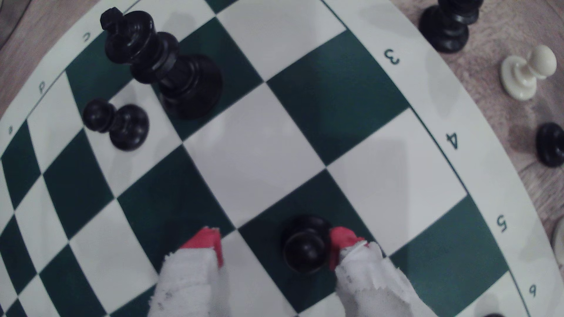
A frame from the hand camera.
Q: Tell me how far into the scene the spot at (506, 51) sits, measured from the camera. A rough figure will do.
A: Close to 120 mm.
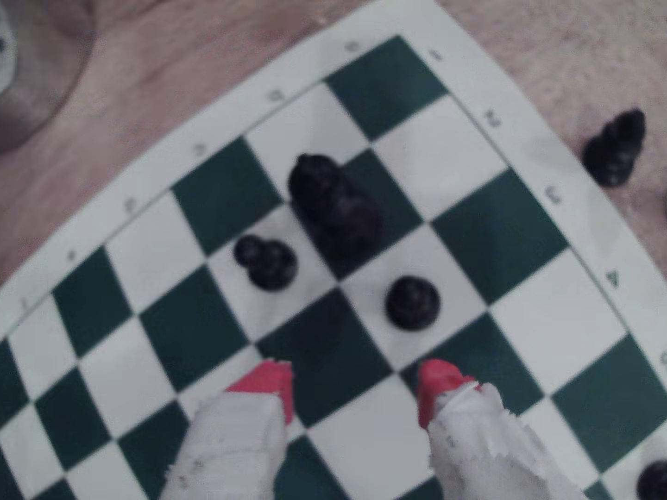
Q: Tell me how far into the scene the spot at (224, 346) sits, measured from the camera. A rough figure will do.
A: Close to 205 mm.
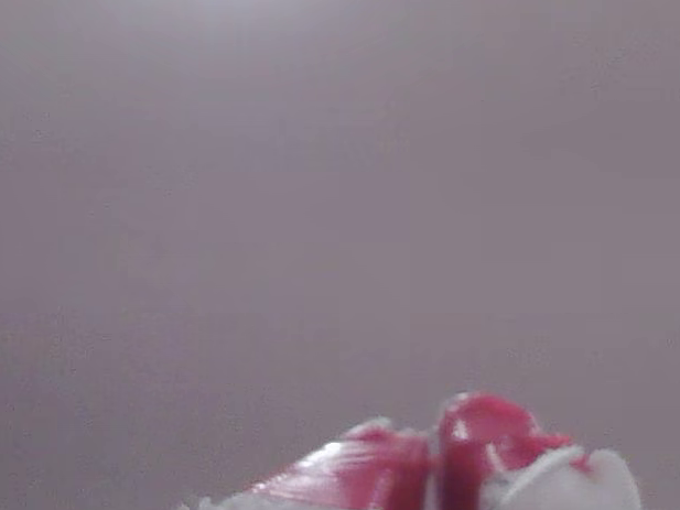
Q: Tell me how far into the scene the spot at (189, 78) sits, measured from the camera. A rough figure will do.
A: Close to 419 mm.
